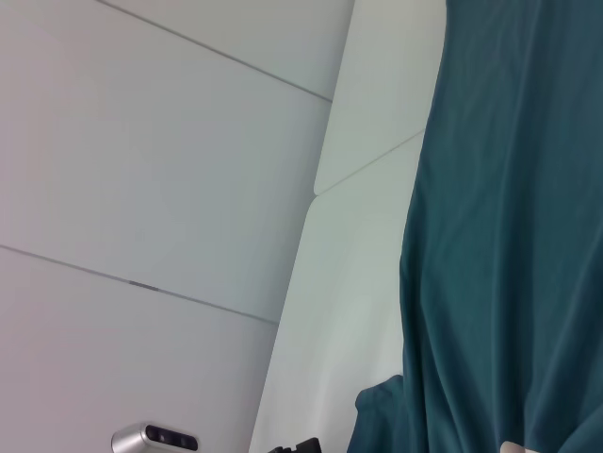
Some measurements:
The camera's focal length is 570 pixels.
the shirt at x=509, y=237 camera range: 0.414m
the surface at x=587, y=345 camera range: 0.331m
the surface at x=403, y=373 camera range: 0.483m
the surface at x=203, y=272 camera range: 0.910m
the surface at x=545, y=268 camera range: 0.384m
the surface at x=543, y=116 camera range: 0.434m
